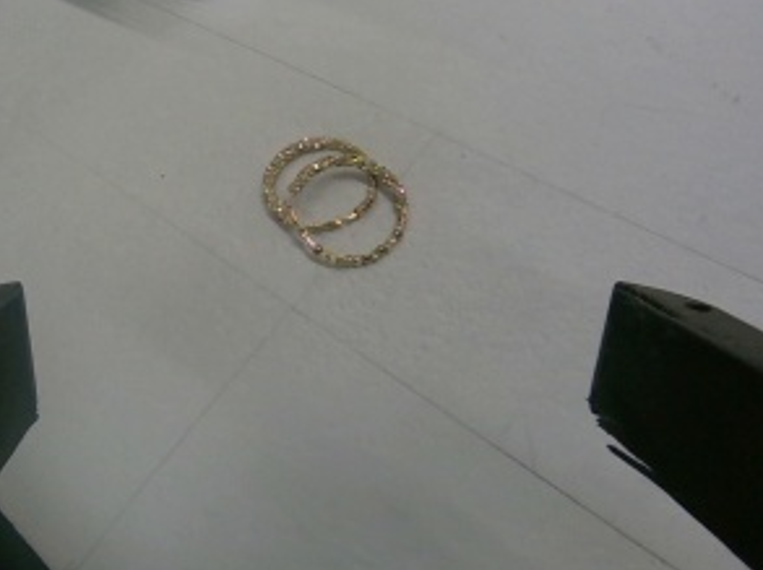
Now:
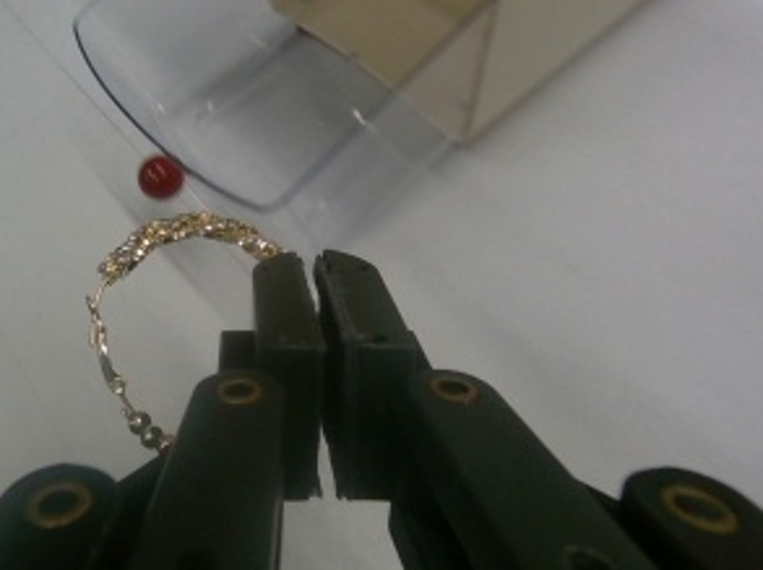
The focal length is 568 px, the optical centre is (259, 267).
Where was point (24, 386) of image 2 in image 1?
out of view
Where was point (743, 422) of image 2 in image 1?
[506, 3]
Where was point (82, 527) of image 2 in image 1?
on the gripper
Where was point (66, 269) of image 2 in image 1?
[11, 37]
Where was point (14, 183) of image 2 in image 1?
out of view
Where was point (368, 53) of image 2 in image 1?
out of view
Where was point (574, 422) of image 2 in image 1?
[400, 28]
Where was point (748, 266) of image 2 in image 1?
out of view
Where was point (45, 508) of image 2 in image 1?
on the gripper
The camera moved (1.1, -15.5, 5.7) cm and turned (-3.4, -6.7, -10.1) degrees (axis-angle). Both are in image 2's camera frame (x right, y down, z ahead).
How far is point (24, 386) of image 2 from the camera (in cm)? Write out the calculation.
Match in image 1: out of view, so can't triangulate
Depth by eye ~ 21.6 cm
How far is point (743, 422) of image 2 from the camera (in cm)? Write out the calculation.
Match in image 1: (506, 3)
Lens distortion: small
With the camera's turn undone = (506, 3) rotated by (3.4, 6.7, 10.1) degrees = (649, 0)
Parallax in y = 0 - 422 = -422 px
Pixels from centre = 0 - 267 = -267 px
Depth = (focal length * move down - pixels from centre * move ahead) / parallax = (568 * (-15.5) - (-267) * 5.7) / (-422) = (-8804 - (-1521.9)) / (-422) = -7282.1 / (-422) = 17.3 cm
